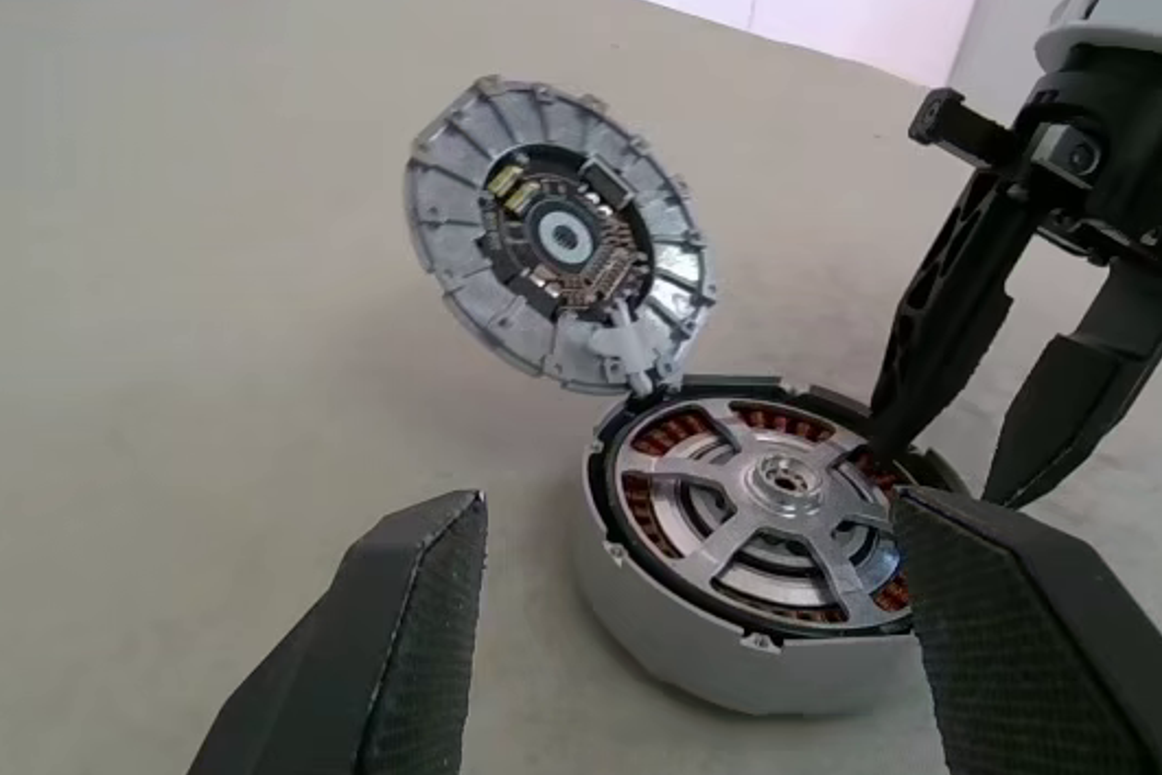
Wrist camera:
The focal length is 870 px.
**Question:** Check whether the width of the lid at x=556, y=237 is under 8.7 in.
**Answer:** yes

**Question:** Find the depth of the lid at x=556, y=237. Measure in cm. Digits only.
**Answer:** 22.5

